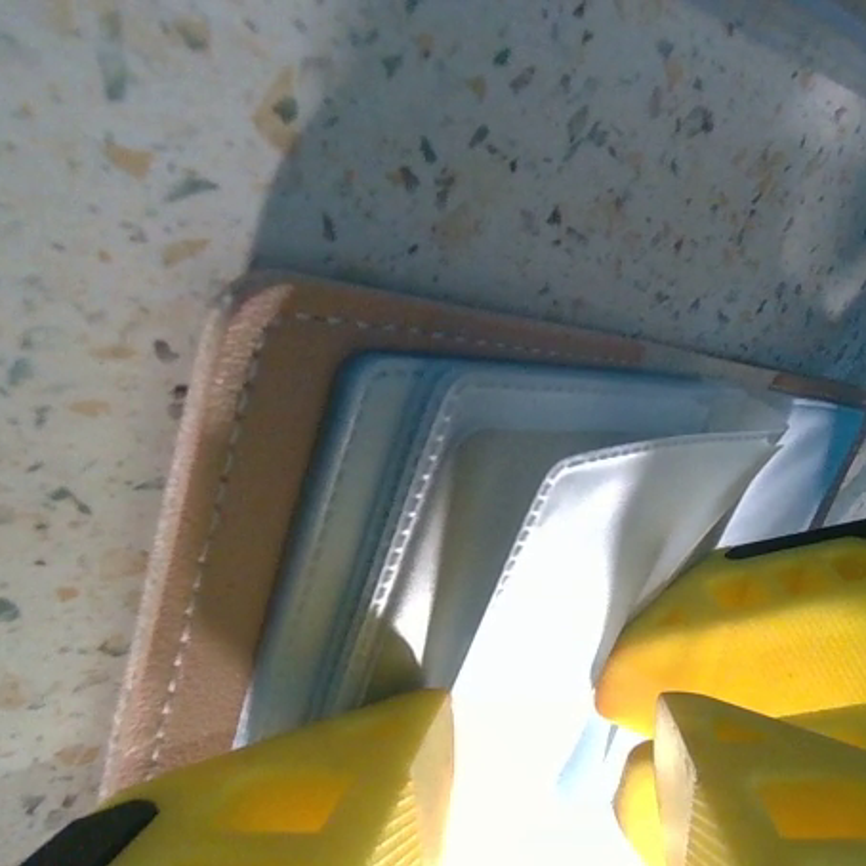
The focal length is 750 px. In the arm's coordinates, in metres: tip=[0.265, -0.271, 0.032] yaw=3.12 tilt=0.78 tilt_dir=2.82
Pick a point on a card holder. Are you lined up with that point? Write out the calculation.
Card holder: pixel (201, 517)
Spot straight below the gripper: (483, 663)
Error right in the picture ≈ -0.025 m
Error up in the picture ≈ 0.039 m
Picture right, in the arm's axes = (cos(yaw), sin(yaw)) = (cos(3.12), sin(3.12)) = (-1.000, 0.022)
Picture up, in the arm's axes = (-sin(yaw), cos(yaw)) = (-0.022, -1.000)
Move = error right * picture right + error up * picture up = -0.025 * (-1.000, 0.022) + 0.039 * (-0.022, -1.000) = (0.024, -0.040) m
Target = tip + move = (0.265, -0.271) + (0.024, -0.040) = (0.289, -0.311) m
Distance to move = sqrt(0.024^2 + (-0.040)^2) = 0.047 m
Lined up (within 0.02 m)? 0.047 >= 0.02, so no
